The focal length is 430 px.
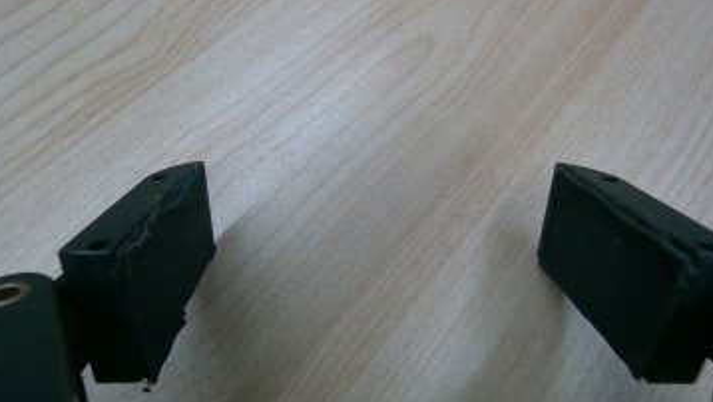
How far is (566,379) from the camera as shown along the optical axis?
0.301ft

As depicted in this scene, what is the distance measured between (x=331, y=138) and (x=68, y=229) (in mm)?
68

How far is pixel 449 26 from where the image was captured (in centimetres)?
13.2

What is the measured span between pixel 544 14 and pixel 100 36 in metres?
0.136

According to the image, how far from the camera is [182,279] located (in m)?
0.079

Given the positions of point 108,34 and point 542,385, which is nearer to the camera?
point 542,385

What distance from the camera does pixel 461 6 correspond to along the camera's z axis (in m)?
0.136

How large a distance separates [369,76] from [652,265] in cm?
8.5

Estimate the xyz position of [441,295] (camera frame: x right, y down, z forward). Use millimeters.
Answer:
(19, 21, 98)

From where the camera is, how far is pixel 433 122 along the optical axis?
0.118m

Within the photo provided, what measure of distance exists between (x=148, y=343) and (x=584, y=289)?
76mm

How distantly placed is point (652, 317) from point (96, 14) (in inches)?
6.30

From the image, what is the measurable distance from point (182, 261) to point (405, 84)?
0.077m

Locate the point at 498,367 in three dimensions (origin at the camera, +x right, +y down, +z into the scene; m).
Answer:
(0.030, 0.035, 0.092)

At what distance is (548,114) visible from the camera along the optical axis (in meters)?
0.120

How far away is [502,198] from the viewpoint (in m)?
0.109

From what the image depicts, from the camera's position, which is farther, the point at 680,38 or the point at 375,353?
the point at 680,38

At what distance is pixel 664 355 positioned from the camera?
0.209 feet

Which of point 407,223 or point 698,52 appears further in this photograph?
point 698,52

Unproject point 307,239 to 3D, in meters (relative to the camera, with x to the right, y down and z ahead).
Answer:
(-0.012, 0.009, 0.103)

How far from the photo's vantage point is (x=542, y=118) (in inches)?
4.70
